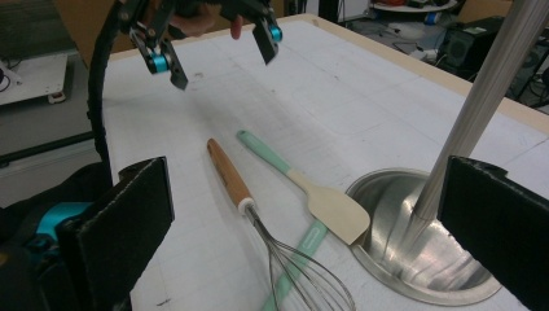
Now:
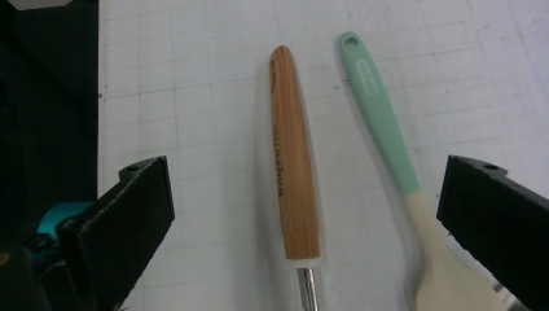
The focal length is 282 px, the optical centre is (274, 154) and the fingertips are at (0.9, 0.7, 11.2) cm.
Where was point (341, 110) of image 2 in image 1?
[247, 157]
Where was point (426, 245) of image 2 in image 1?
[303, 186]
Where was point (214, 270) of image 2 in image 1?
[201, 239]
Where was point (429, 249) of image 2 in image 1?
[305, 187]
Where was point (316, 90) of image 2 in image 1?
[233, 153]
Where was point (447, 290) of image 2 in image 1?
[320, 199]
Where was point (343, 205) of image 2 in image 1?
[261, 189]
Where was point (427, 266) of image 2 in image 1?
[308, 195]
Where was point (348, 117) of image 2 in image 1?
[251, 158]
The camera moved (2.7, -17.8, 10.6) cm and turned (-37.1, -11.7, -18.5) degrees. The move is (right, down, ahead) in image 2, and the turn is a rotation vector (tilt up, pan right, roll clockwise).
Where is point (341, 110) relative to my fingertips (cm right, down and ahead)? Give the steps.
Same point in image 1: (247, 157)
Lens distortion: small
With the camera's turn undone = (247, 157) rotated by (37.1, 11.7, 18.5) degrees = (343, -53)
Disparity in y = -53 − 110 = -163 px
Pixels from centre = -53 − 154 = -207 px
Depth = (focal length × move down − pixels from centre × move ahead) ÷ disparity = (282 × (-17.8) − (-207) × 10.6) ÷ (-163) = (-5019.6 − (-2194.2)) ÷ (-163) = -2825.4 ÷ (-163) = 17.3 cm
Right of the camera = (x − centre x) × depth ÷ focal length = (341 − 274) × 17.3 ÷ 282 = 4.1 cm
Down from the camera = (y − centre y) × depth ÷ focal length = (110 − 154) × 17.3 ÷ 282 = -2.7 cm
Offset = (right, down, depth) − fingertips = (4.1, -2.7, 17.3) − (0.9, 0.7, 11.2) = (3.2, -3.4, 6.1) cm
Between the fingers? no
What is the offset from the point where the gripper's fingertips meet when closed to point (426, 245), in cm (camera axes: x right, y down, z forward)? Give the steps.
Same point in image 1: (303, 186)
Lens distortion: small
With the camera's turn undone = (303, 186) rotated by (37.1, 11.7, 18.5) degrees = (393, 8)
Disparity in y = 8 − 245 = -237 px
Pixels from centre = 8 − 154 = -146 px
Depth = (focal length × move down − pixels from centre × move ahead) ÷ disparity = (282 × (-17.8) − (-146) × 10.6) ÷ (-237) = (-5019.6 − (-1547.6)) ÷ (-237) = -3472 ÷ (-237) = 14.6 cm
Right of the camera = (x − centre x) × depth ÷ focal length = (426 − 274) × 14.6 ÷ 282 = 7.9 cm
Down from the camera = (y − centre y) × depth ÷ focal length = (245 − 154) × 14.6 ÷ 282 = 4.7 cm
Offset = (right, down, depth) − fingertips = (7.9, 4.7, 14.6) − (0.9, 0.7, 11.2) = (7.0, 4.0, 3.4) cm
Between the fingers? no
